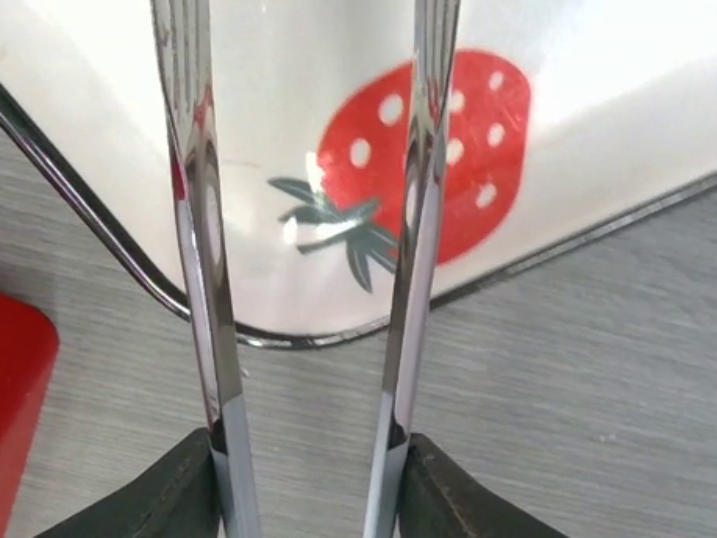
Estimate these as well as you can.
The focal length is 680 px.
### If the white strawberry-printed tray seen at (634,69) were pushed to the right in the image, would it end up nearer the photo's centre?
A. no
B. yes
A

### Suppose someone pokes the white strawberry-printed tray seen at (634,69) so it slides left in the picture; does it go toward the centre or away from the centre of the frame?
A. toward the centre
B. away from the centre
A

